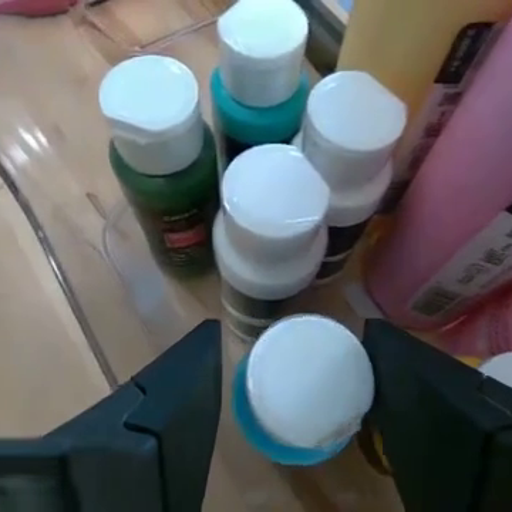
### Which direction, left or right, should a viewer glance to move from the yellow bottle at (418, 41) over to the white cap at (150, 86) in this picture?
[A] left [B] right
A

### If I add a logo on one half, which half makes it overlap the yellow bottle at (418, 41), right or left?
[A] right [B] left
A

